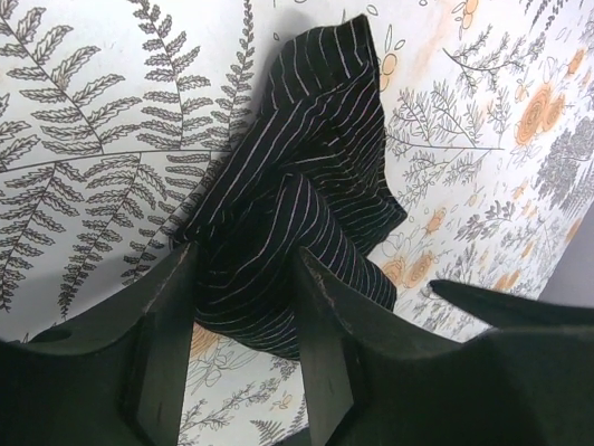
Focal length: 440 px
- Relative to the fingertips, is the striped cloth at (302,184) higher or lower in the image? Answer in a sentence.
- In the image, the striped cloth at (302,184) appears higher than the fingertips.
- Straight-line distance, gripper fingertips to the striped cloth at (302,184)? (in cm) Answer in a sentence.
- Distance from the claw tips to the striped cloth is estimated at 3.1 cm.
